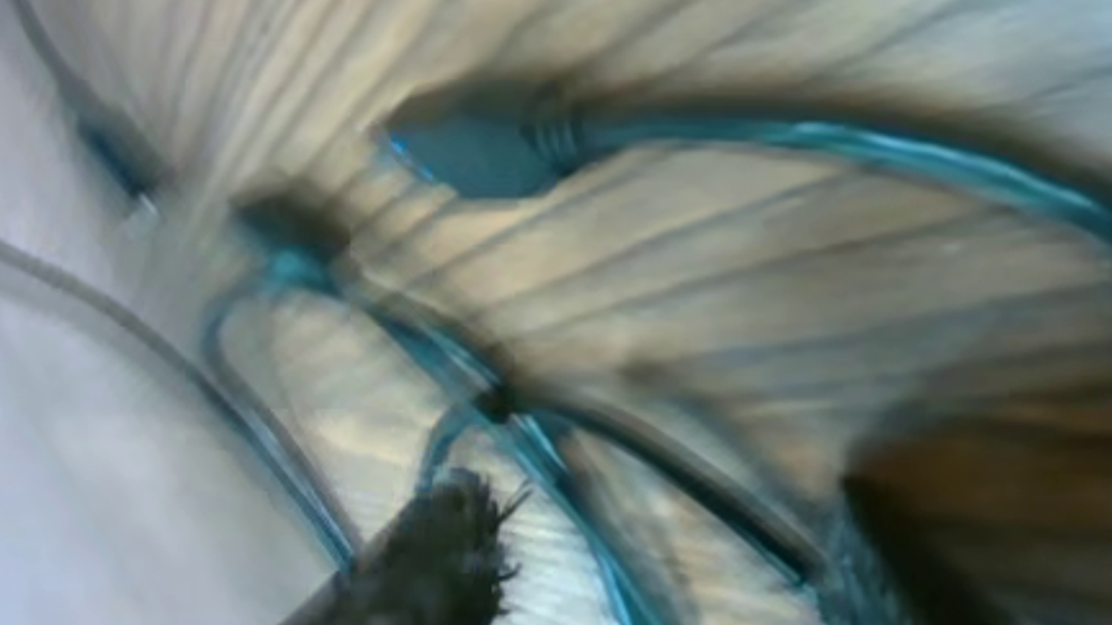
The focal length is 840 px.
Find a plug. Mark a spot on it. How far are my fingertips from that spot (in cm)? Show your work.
Where the fingertips would meet: at (670, 516), depth ~ 9.5 cm
Plug: at (477, 137), depth ~ 11.2 cm
Ahead = object depth - fingertip depth = 11.2 - 9.5 = 1.7 cm
Right of the fingertips ~ -2.6 cm
Down from the fingertips ~ -4.5 cm
Total distance = sqrt(ahead**2 + right**2 + down**2) = sqrt(1.7**2 + (-2.6)**2 + (-4.5)**2) = 5.5 cm
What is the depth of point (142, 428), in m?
0.39
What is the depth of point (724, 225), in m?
0.10
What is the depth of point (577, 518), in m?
0.14
